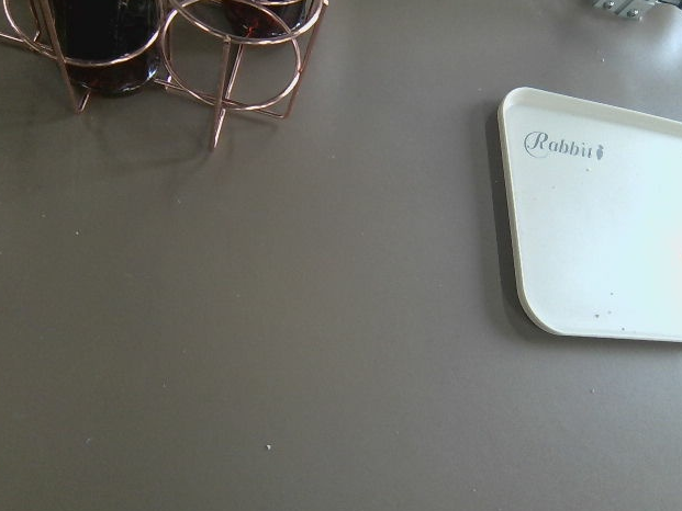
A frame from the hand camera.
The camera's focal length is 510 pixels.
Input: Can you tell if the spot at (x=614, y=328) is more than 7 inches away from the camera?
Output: Yep.
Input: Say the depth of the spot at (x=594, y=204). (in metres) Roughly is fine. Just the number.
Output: 0.45
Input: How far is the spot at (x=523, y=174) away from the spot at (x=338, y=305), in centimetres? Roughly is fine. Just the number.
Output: 21
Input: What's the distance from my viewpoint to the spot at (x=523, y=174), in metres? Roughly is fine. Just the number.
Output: 0.43
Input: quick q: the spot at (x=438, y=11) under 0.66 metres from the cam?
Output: Yep.
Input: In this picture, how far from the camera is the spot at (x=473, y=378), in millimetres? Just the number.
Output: 363
